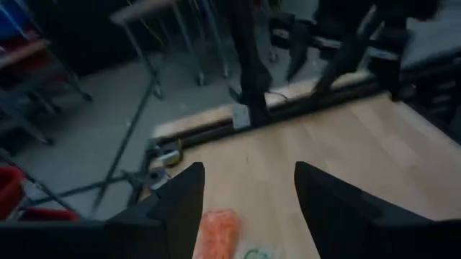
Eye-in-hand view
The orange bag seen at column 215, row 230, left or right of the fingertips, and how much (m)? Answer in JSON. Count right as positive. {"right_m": -0.043}
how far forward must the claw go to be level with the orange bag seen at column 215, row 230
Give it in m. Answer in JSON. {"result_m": 0.255}
